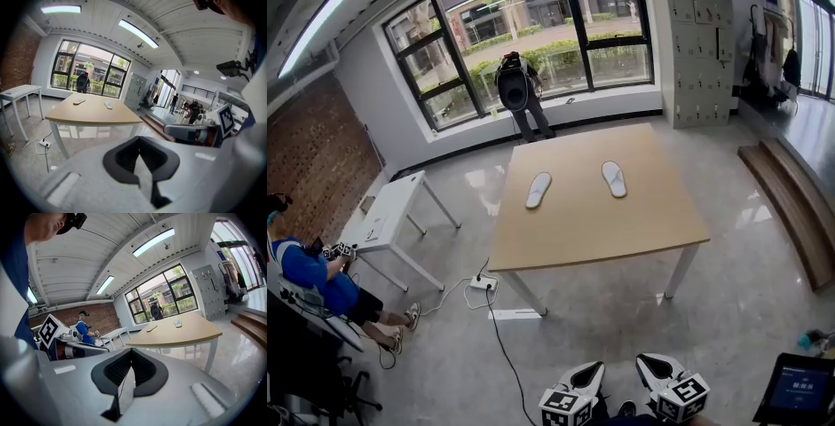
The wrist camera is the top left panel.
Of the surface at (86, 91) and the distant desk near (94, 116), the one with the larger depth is the surface at (86, 91).
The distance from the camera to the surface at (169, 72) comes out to 4.7 meters.
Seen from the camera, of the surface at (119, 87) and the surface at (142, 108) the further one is the surface at (142, 108).
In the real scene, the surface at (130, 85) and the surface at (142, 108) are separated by 1.5 meters, point to point.
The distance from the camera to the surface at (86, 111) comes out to 0.5 meters.
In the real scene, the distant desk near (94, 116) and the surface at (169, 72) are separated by 6.2 meters, point to point.
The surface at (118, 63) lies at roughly 2.6 meters from the camera.
